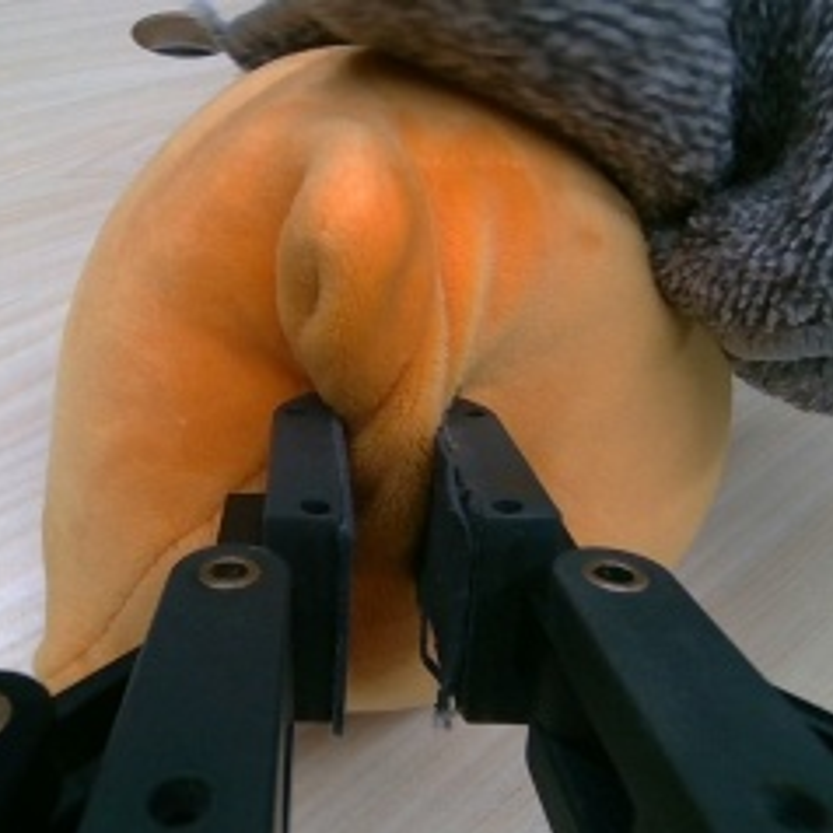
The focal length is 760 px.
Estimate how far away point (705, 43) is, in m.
0.095
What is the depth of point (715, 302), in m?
0.108
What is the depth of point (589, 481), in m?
0.127
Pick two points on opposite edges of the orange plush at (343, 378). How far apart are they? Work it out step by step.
Real span: about 12.4 cm
Opposite edges: (60, 359), (727, 406)
Span in the image = sqrt((727 - 60)^2 + (406 - 359)^2) = 669 px
